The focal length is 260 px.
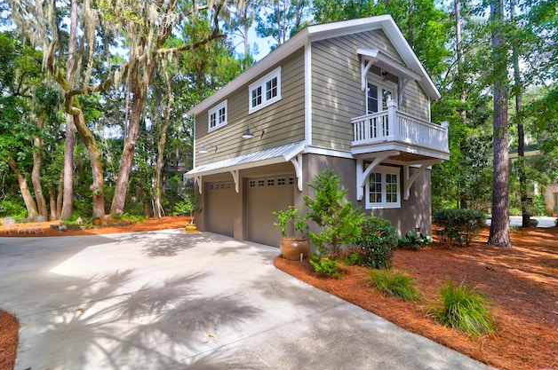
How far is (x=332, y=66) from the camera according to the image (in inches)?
281

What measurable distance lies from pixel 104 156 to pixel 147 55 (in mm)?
9587

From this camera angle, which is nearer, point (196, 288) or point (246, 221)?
point (196, 288)

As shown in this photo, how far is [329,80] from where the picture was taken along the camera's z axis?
701 cm

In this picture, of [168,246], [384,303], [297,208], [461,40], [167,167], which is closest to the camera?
[384,303]

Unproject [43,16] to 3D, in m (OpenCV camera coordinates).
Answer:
(-8.77, -6.27, 9.72)

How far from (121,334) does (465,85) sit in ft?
42.9

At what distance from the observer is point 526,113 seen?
5.52 meters

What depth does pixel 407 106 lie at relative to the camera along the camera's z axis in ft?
30.5

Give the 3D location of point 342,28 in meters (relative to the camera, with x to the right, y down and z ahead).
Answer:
(1.71, -4.23, 7.14)

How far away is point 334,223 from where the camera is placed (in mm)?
4934

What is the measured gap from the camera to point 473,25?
1524cm

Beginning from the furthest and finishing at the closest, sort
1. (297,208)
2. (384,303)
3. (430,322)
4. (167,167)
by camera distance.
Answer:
1. (167,167)
2. (297,208)
3. (384,303)
4. (430,322)

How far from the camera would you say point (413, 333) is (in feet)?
9.88

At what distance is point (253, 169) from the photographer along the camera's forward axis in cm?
824

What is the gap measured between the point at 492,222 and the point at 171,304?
9.39 meters

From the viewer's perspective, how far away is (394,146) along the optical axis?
6318 mm

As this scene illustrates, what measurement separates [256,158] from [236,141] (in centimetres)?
230

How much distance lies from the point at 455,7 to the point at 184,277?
18097 millimetres

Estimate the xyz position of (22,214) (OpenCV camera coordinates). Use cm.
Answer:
(-1453, 166, 1482)

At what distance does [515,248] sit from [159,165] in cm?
1757

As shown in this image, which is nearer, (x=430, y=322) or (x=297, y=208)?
(x=430, y=322)
